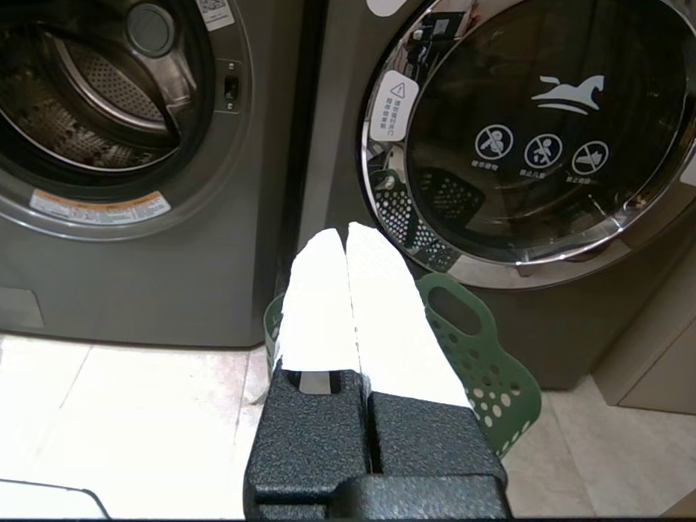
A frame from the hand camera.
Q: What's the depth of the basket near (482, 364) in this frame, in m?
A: 0.807 m
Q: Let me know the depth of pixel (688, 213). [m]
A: 0.849 m
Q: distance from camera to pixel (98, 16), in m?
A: 1.092 m
